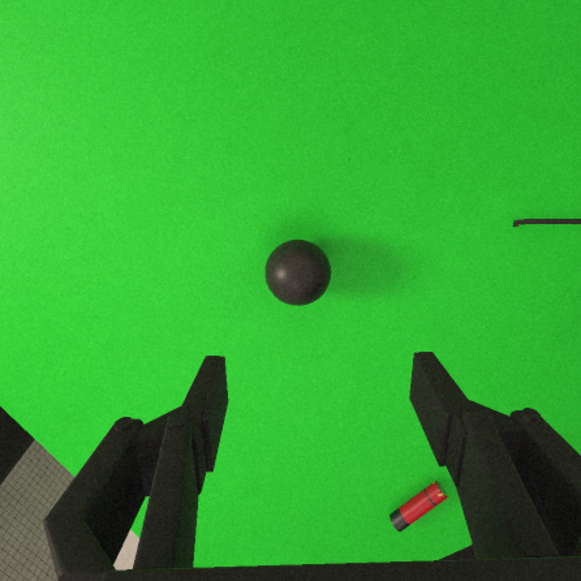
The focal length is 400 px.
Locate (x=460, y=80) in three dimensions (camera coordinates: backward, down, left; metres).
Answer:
(-0.220, -0.121, -0.098)

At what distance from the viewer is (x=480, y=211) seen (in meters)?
0.251

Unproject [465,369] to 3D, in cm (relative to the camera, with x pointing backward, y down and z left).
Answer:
(-29.8, 5.7, -13.0)

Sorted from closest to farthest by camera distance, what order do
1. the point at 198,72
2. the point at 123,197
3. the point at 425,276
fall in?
the point at 198,72
the point at 123,197
the point at 425,276

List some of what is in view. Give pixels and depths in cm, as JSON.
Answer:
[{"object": "ball", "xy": [297, 272], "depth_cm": 22.1}, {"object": "battery", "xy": [418, 506], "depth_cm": 33.3}]

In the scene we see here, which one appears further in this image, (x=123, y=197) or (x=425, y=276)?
(x=425, y=276)

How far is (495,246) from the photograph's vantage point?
0.856 ft

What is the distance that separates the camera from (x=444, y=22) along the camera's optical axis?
208 millimetres

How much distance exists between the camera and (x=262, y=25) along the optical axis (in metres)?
0.206

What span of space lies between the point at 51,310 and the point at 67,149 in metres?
0.105

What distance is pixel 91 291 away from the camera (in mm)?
262

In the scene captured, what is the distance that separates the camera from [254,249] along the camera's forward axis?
0.255 m

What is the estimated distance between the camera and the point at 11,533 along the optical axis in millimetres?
540

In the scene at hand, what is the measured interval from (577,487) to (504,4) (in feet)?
0.771

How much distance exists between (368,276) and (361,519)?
8.66 inches

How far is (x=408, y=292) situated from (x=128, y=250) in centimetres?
18.4

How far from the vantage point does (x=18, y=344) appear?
27.5 cm
